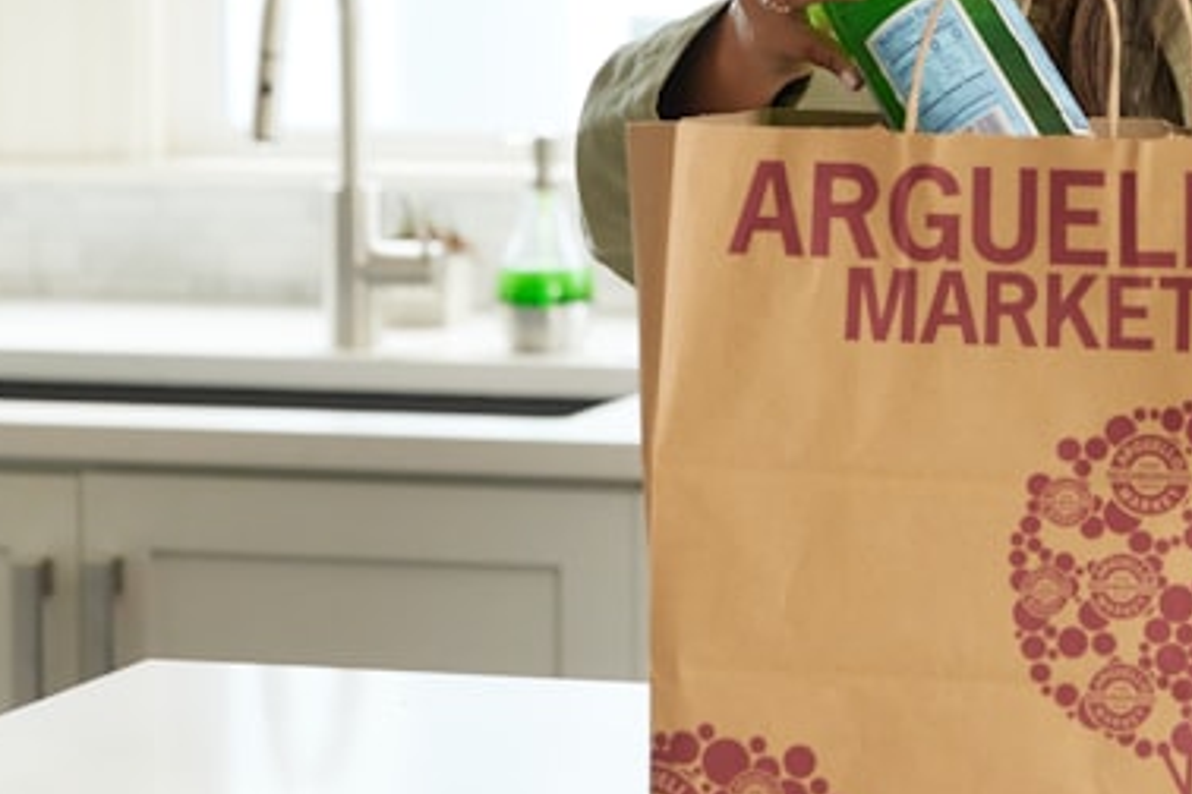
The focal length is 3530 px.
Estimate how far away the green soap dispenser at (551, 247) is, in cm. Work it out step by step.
Endpoints: (551, 138), (541, 355)
True span ≈ 20.5 cm
Span in pixels = √((551 − 541)² + (355 − 138)²) = 217 px
Depth = focal length × true span / span in pixels = 3530 × 20.5 / 217 = 333.5 cm
